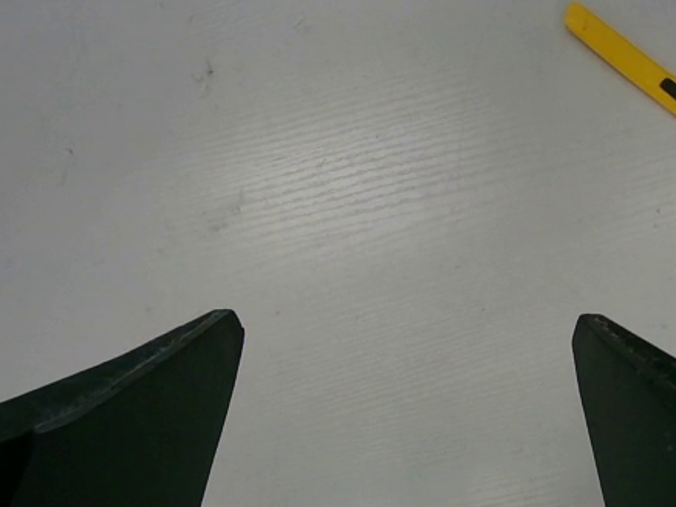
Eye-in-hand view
**With respect to the gripper, is the yellow utility knife located at (599,37) located on the left or on the right?**
right

**Tool tip moves 12 centimetres along its heading. Still short of the yellow utility knife located at (599,37) afterwards?**
yes

